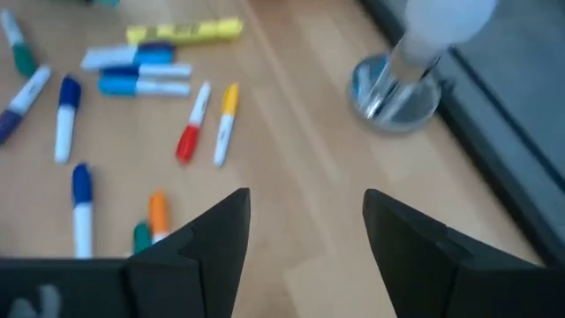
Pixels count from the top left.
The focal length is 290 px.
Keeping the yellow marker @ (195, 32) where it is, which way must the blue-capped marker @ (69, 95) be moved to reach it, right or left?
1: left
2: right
2: right
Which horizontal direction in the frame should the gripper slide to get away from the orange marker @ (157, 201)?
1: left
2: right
2: right
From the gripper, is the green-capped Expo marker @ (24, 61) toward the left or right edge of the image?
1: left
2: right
1: left
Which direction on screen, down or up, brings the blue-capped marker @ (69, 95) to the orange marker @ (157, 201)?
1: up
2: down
2: down
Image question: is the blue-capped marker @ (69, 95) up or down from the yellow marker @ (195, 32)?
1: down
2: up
1: down
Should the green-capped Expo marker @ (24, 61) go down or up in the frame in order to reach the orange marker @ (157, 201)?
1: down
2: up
1: down
